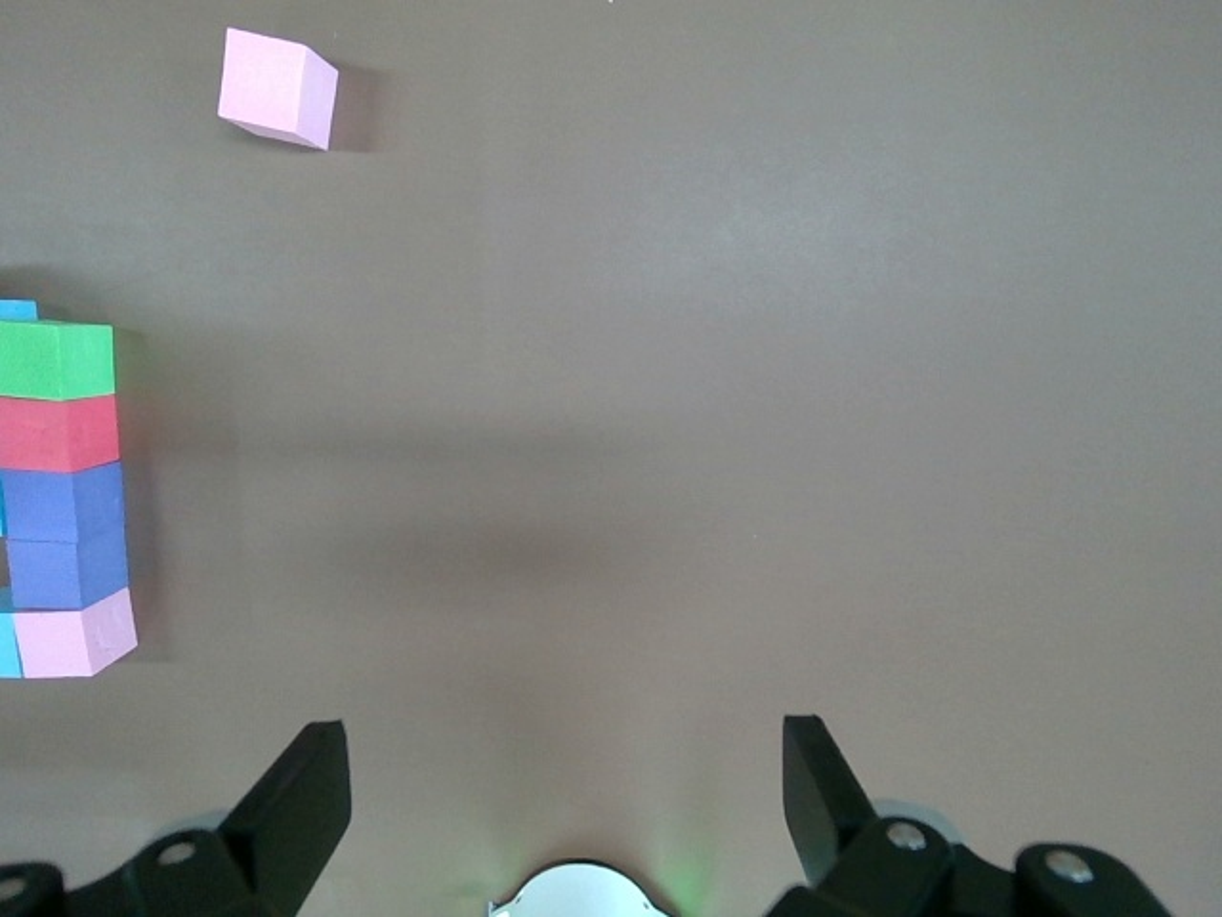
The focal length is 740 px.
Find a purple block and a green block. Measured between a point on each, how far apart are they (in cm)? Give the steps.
Purple block: at (58, 574), depth ~ 62.1 cm
Green block: at (52, 362), depth ~ 57.6 cm
Difference across the image ~ 17.6 cm
Depth difference = 62.1 - 57.6 = 4.5 cm
Total distance = sqrt(difference across the image**2 + depth difference**2) = sqrt(17.6**2 + 4.5**2) = 18.2 cm
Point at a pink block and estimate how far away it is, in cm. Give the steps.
Location: (277, 86)
Opposite edges: (266, 137), (287, 42)
Span in the image = sqrt((287 - 266)**2 + (137 - 42)**2) = 97 px
Physical span ~ 6.8 cm
Depth = focal length * physical span / span in the image = 740 * 6.8 / 97 = 51.9 cm
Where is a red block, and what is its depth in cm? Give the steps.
Location: (44, 434)
Opposite edges: (59, 402), (60, 471)
Span in the image = sqrt((60 - 59)**2 + (471 - 402)**2) = 69 px
Physical span ~ 5.7 cm
Depth = focal length * physical span / span in the image = 740 * 5.7 / 69 = 61.1 cm
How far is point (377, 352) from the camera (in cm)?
63.4
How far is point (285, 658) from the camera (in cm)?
69.3
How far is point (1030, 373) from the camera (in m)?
0.618
